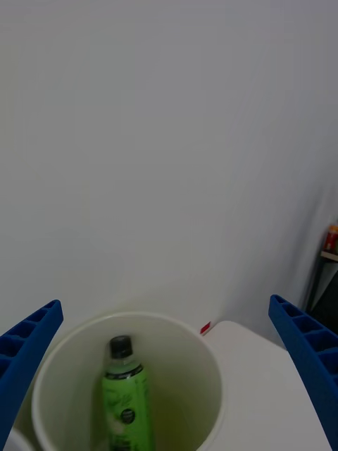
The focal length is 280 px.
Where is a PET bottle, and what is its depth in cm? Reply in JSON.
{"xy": [125, 403], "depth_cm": 36.5}
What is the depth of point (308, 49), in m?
0.596
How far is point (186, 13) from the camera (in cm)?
35.3
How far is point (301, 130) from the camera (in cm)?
68.5
